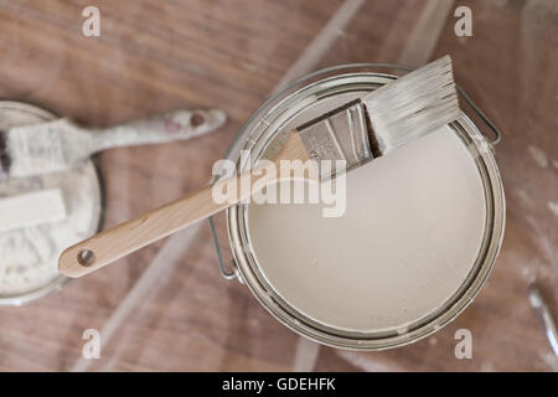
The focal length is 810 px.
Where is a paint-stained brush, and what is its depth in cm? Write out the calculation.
Pixel: (308, 142)
Opposite edges: (62, 268), (453, 86)
Span in pixels = √((453 - 62)² + (268 - 86)²) = 431 px
Actual span ≈ 25.0 cm
Depth = focal length × actual span / span in pixels = 810 × 25.0 / 431 = 47.0 cm
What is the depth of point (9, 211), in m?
0.556
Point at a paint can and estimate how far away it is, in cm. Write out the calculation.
Pixel: (269, 142)
Opposite edges: (264, 104), (445, 323)
Span in pixels = √((445 - 264)² + (323 - 104)²) = 284 px
Actual span ≈ 17.4 cm
Depth = focal length × actual span / span in pixels = 810 × 17.4 / 284 = 49.6 cm
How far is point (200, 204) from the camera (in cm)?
47.2
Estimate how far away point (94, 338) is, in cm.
57.6
